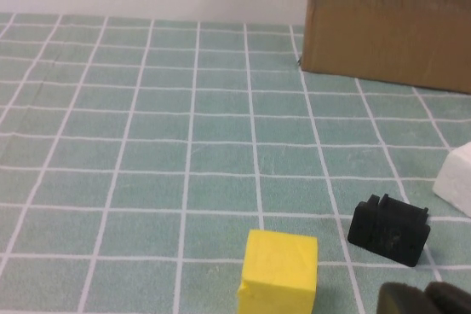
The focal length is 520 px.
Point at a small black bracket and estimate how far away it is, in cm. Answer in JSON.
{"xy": [388, 226], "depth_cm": 28.9}
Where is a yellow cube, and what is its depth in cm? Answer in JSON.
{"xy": [277, 290], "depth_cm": 23.9}
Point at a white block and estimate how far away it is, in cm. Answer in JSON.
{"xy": [466, 183], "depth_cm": 32.0}
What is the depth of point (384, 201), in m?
0.297
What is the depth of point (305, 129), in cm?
40.3
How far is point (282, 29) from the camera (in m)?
0.550
